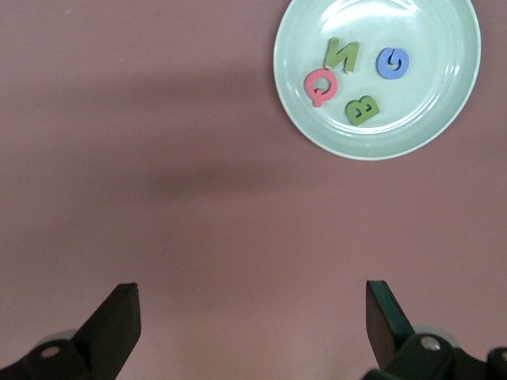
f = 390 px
(1) How much lateral travel brings the tool tip in line with the blue round curled letter, in centimeters? Tell me briefly.
Solution: 12 centimeters right or so.
(2) In the gripper frame, how far must I translate up or down so I'm aligned with the blue round curled letter, in centimeters? Answer in a sentence.
Solution: Go 12 centimeters up.
(3) Along the approach axis only, how far from the fingertips to the blue round curled letter, in centimeters? Tell me briefly.
Solution: Roughly 23 centimeters ahead of the tips.
